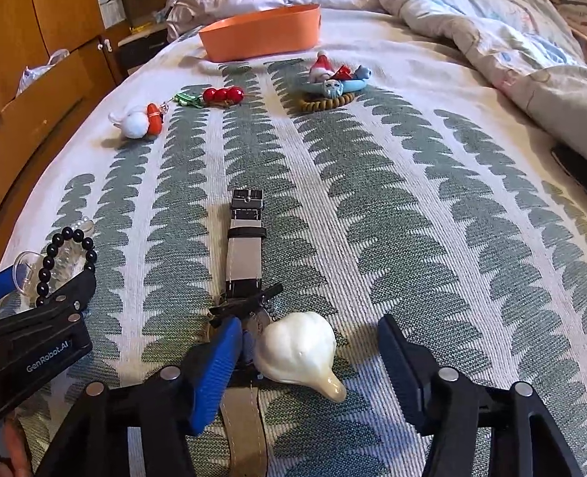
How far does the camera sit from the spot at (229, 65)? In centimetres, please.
33.0cm.
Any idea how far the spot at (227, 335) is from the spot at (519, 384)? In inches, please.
4.2in.
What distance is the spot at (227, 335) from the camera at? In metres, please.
0.100m.
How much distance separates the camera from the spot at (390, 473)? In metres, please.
0.081m.
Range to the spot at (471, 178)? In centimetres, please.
15.9cm.
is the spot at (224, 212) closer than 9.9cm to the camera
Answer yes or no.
No.
